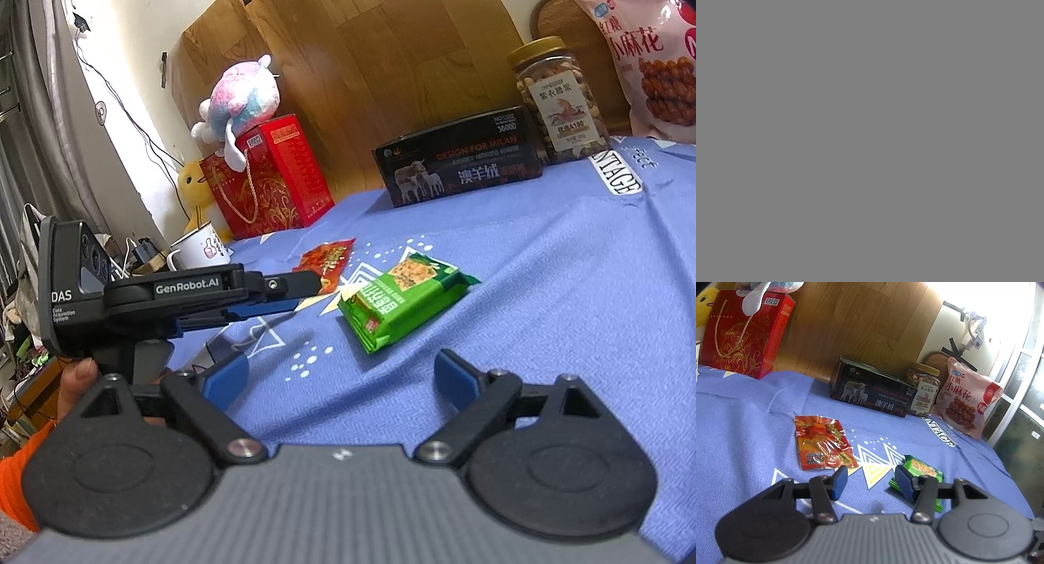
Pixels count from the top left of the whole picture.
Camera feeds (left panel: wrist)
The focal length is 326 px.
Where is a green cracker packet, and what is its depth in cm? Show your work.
Pixel: (405, 300)
Opposite edges: (352, 329), (449, 264)
Span in pixels = √((449 − 352)² + (329 − 264)²) = 117 px
True span ≈ 7.3 cm
Depth = focal length × true span ÷ span in pixels = 326 × 7.3 ÷ 117 = 20.3 cm
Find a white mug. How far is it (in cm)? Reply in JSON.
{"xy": [200, 251], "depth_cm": 51.8}
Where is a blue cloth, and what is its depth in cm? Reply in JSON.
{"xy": [544, 304], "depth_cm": 14.5}
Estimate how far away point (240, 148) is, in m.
0.51
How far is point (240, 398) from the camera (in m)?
0.20
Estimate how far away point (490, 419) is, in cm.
6.5
